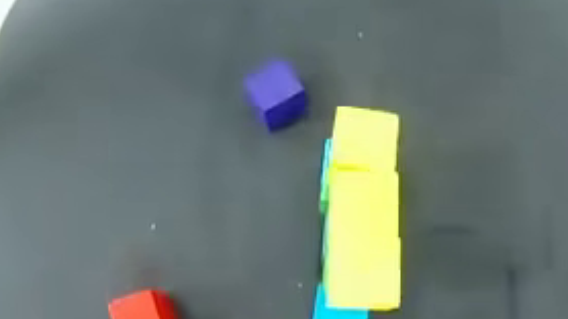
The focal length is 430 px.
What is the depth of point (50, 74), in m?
0.291
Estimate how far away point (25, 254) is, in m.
0.256
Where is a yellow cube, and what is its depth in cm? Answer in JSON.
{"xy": [362, 129], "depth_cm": 19.7}
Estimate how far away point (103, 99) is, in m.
0.288
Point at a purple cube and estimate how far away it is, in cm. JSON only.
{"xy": [276, 93], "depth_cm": 26.6}
